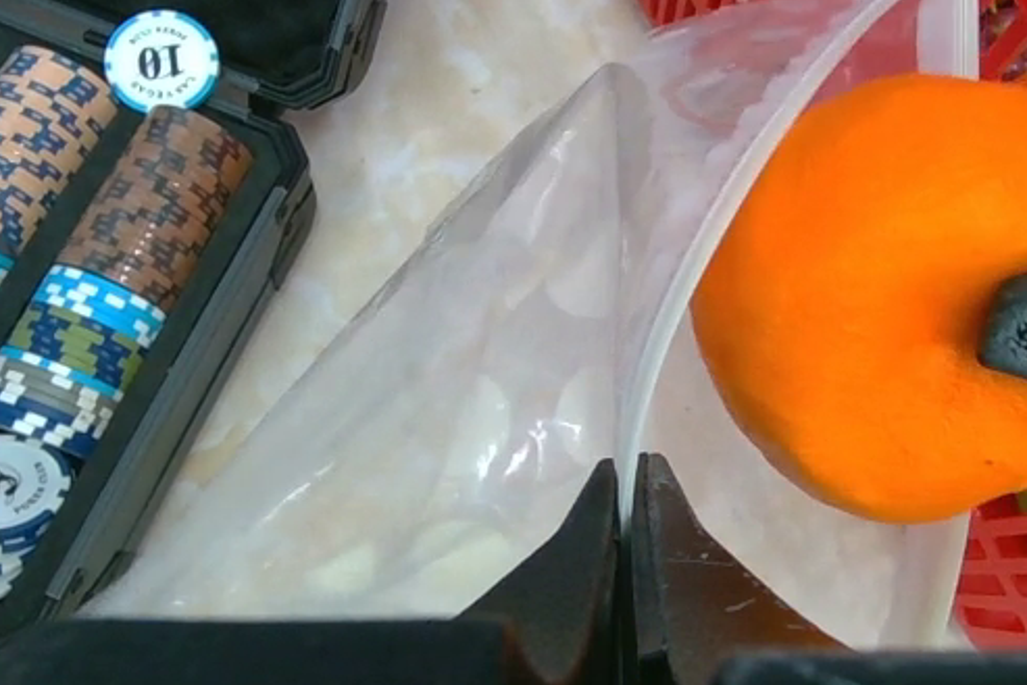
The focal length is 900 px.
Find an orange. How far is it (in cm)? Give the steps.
Position in the image: (892, 296)
Edges: (881, 520), (945, 75)
Size in the image = √((945 - 881)² + (520 - 75)²) = 450 px
Actual size ≈ 6.7 cm
Distance = focal length × actual size / size in the image = 900 × 6.7 / 450 = 13.4 cm
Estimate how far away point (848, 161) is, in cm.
12.8
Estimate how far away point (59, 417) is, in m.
0.278
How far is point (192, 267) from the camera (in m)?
0.315
